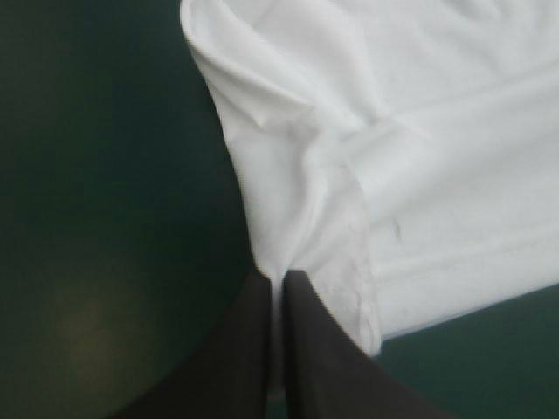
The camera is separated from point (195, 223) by 224 mm.
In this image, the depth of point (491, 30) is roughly 240 mm.
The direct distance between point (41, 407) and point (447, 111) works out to 255 mm.
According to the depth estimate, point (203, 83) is 230 mm from the camera.
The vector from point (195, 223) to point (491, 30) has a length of 192 mm.
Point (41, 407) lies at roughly 215 mm from the camera.
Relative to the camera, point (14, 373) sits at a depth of 215 mm.
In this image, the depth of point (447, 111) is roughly 229 mm.
